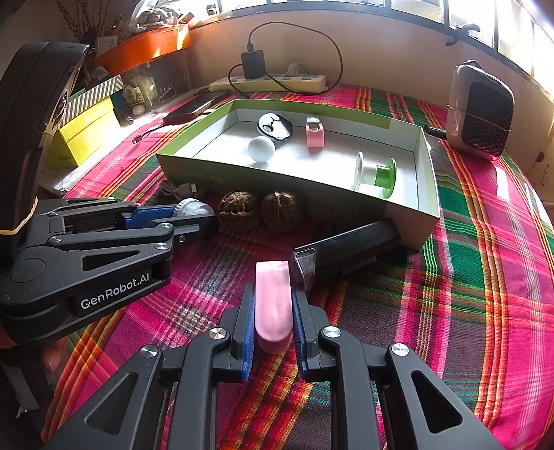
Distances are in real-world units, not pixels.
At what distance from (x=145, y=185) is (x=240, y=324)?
0.21 metres

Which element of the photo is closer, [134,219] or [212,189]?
[134,219]

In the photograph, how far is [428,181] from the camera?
0.15 meters

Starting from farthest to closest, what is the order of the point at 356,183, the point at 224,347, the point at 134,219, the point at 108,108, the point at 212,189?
the point at 108,108 → the point at 212,189 → the point at 356,183 → the point at 134,219 → the point at 224,347

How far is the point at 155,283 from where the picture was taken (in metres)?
0.09

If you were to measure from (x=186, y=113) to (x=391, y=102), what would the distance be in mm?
388

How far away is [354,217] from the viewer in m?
0.14

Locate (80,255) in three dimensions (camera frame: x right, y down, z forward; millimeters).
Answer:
(-76, 11, 62)

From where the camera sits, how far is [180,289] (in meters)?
0.14

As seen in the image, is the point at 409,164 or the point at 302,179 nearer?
the point at 302,179

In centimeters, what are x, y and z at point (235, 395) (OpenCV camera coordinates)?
(-2.1, 8.8, 9.0)

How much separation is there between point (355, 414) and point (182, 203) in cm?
15.3

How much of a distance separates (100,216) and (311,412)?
0.17m

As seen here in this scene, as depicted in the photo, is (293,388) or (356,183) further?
(356,183)

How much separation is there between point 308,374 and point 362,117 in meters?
0.25

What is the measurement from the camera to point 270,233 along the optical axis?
0.524 feet

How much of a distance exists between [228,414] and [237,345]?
5.6 cm

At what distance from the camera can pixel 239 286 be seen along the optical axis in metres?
0.13

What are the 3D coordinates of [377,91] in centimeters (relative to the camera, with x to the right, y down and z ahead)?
(22.8, -30.4, 40.9)

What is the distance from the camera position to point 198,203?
15.1 cm

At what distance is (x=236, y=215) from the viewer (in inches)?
5.69

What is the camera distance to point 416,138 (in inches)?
8.12

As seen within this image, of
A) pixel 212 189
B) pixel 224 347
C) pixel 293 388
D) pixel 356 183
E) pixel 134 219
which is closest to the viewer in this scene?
pixel 224 347
